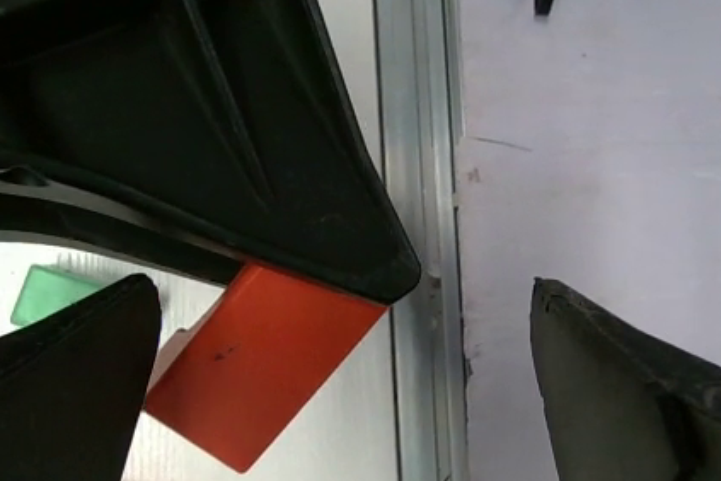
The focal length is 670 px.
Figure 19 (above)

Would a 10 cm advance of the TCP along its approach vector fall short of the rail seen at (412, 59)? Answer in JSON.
{"value": true}
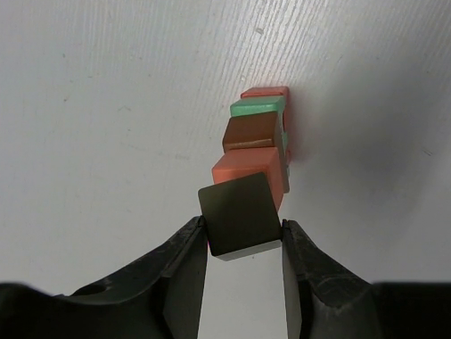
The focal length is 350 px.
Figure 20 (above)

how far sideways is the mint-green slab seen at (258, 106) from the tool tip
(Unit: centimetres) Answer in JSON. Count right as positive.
{"right_cm": 0.5}
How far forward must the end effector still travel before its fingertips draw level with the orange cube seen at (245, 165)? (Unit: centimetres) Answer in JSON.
{"value_cm": 3.6}
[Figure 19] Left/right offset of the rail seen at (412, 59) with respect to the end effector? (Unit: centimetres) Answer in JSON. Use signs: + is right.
{"right_cm": 3.1}
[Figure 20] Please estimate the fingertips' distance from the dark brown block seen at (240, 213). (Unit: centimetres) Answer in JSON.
{"value_cm": 1.1}
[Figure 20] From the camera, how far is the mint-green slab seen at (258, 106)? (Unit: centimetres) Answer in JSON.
{"value_cm": 21.2}
